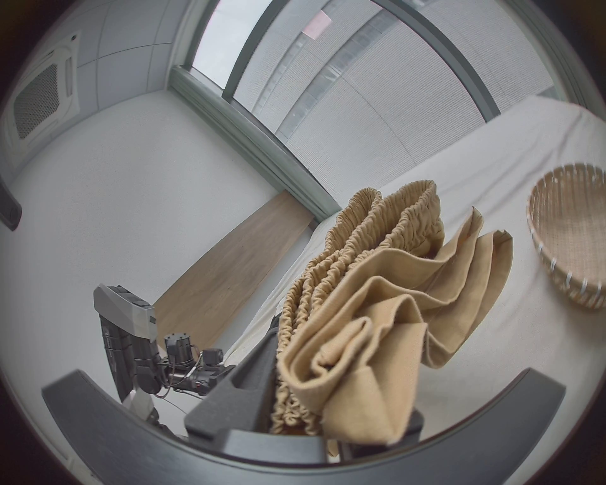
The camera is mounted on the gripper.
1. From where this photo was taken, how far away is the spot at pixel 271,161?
1.32m
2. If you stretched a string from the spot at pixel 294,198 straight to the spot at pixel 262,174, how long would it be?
0.39m
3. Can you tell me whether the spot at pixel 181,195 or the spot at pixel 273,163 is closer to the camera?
The spot at pixel 181,195
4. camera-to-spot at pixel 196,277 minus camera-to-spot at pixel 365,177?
-0.33m
